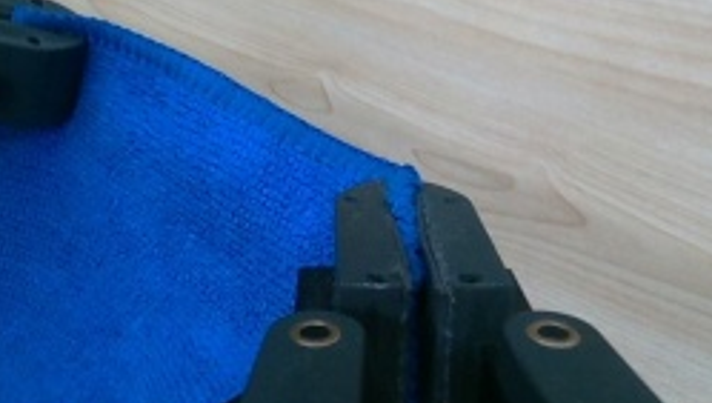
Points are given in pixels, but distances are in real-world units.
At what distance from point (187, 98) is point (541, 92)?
0.15 m

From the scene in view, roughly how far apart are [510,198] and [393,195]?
11.0cm

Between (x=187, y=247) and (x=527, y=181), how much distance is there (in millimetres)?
128

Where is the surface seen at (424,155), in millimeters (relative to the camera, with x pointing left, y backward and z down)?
(-24, -217, -16)

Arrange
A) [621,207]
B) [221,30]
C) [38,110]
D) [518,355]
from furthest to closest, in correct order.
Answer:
[221,30], [621,207], [38,110], [518,355]

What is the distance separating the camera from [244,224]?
105 millimetres

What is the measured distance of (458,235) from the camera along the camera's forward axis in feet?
0.29

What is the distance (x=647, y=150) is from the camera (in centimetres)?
20.4

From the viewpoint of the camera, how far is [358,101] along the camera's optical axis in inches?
9.29

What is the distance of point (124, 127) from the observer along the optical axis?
4.81 inches

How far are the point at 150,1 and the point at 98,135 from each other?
19.0 cm

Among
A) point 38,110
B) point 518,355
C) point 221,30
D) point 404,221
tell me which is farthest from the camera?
point 221,30

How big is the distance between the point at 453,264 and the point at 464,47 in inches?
6.96

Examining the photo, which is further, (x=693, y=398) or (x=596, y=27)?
(x=596, y=27)

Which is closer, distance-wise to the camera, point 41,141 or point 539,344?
point 539,344

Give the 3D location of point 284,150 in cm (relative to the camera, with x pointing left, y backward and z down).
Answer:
(1.2, -10.5, -0.9)

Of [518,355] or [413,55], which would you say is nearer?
[518,355]

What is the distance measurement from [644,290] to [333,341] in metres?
0.14

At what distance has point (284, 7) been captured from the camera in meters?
0.27

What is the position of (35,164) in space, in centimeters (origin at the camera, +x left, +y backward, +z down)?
(7.3, -13.9, -0.8)

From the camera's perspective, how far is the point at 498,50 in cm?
23.8

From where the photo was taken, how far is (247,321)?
103 millimetres

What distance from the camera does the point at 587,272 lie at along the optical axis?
0.18 metres
